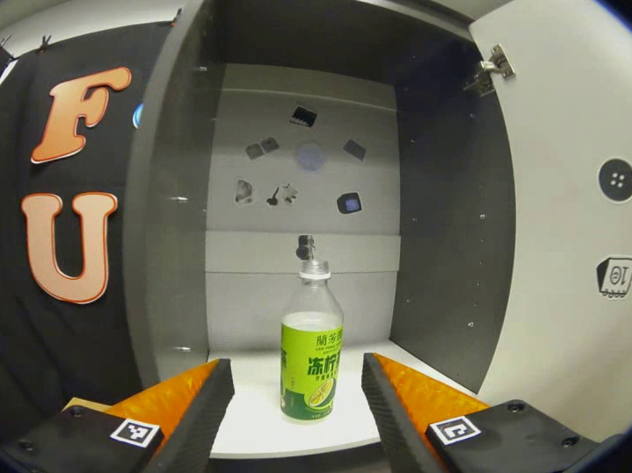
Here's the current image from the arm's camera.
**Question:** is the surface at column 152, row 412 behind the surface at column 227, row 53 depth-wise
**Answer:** no

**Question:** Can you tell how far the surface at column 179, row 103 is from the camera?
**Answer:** around 19.5 centimeters

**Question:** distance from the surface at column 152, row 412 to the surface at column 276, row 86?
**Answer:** around 57.4 centimeters

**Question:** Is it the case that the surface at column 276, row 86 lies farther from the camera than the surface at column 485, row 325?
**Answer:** yes

